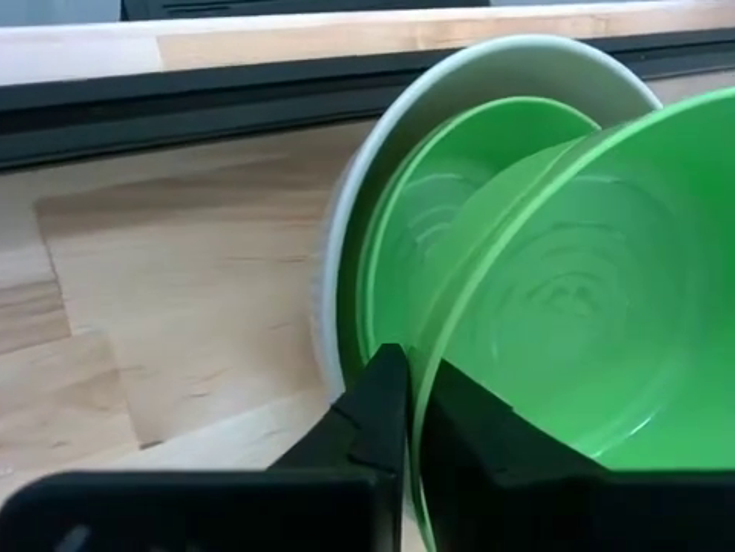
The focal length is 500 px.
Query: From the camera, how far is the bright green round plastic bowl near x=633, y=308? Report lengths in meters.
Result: 0.142 meters
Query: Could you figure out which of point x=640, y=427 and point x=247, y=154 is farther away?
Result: point x=247, y=154
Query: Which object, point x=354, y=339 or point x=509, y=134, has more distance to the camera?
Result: point x=509, y=134
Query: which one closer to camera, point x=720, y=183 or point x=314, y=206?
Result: point x=720, y=183
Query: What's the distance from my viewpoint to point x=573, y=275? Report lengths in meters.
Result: 0.134 meters
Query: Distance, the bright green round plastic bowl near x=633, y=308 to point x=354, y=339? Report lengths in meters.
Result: 0.081 meters
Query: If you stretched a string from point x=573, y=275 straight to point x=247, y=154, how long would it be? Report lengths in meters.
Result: 0.117 meters
